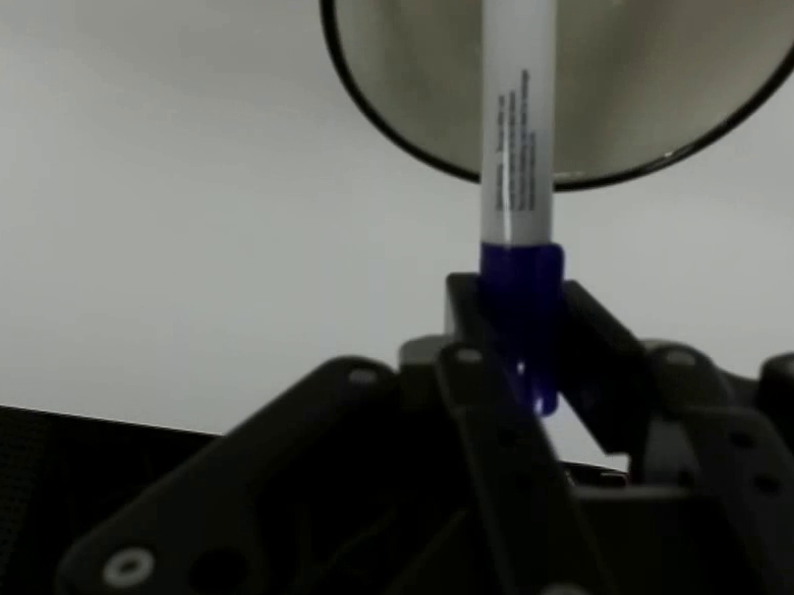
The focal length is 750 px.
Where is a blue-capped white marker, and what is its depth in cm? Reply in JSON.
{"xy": [522, 261], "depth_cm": 15.5}
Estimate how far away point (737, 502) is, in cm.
8.5
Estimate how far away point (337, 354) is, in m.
0.410
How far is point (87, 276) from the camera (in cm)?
37.4
